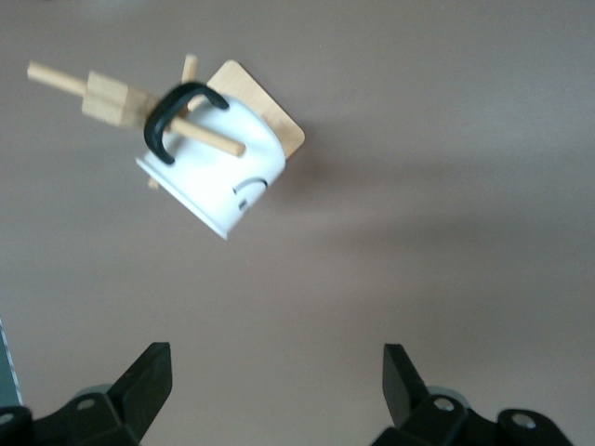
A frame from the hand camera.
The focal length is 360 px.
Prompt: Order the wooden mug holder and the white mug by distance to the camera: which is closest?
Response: The wooden mug holder.

